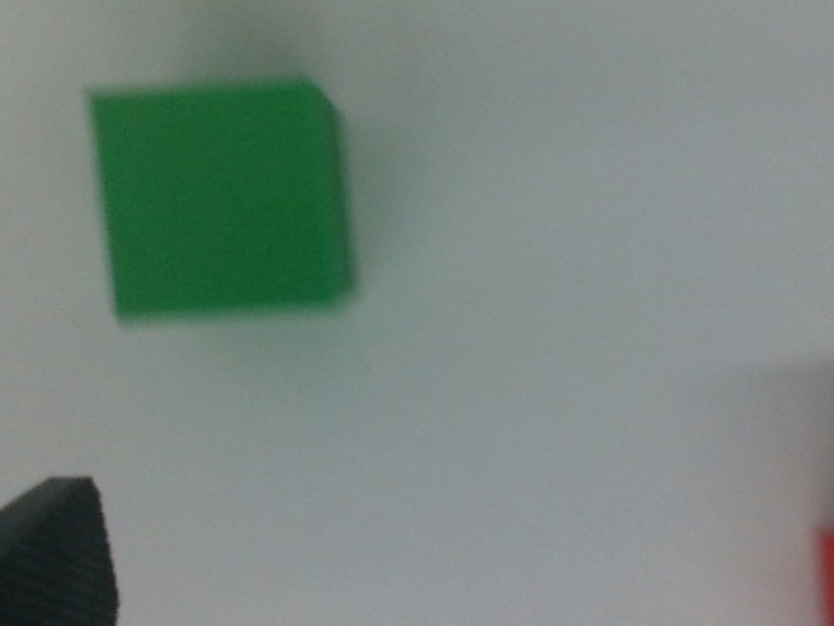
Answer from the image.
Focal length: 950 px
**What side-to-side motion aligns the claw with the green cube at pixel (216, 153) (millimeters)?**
50 mm left.

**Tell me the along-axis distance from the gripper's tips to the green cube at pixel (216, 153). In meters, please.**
Approximately 0.098 m.

